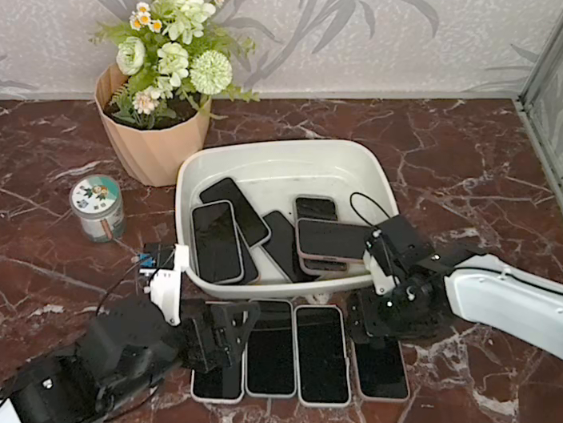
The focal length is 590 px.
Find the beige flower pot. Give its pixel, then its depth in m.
(154, 157), 0.986 m
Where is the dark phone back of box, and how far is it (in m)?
(225, 193), 1.057 m
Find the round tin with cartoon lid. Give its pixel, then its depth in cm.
(96, 197), 97.2 cm
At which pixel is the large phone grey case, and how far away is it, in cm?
(222, 262), 94.9 cm
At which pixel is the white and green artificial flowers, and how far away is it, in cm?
(173, 63), 85.7 cm
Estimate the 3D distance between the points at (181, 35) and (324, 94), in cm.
47.5
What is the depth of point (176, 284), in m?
0.667
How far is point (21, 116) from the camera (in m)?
1.205
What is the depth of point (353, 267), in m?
0.967
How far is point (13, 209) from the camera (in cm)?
105.7
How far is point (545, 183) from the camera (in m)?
1.096
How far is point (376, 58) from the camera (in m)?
1.211
